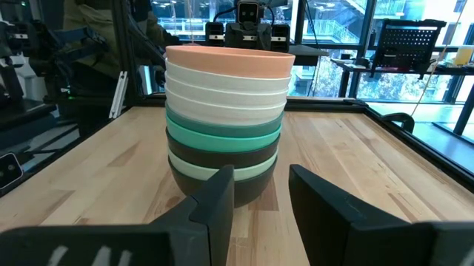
Question: Determine the axial distance between the fingertips and the white bowl at column 215, row 81. Use centimetres.
Answer: 13.5

Question: Could you work out how far sideways the hand needs to shift to line up with the teal bowl at column 206, row 142 in centimetres?
Answer: left 4.7

Question: From the wrist camera view, is the white bowl at column 215, row 81 on the gripper's left side? True or false?
Answer: True

Question: Vertical misalignment, gripper frame, to the white bowl at column 215, row 81: how much and which way in centimetres?
Answer: up 2.2

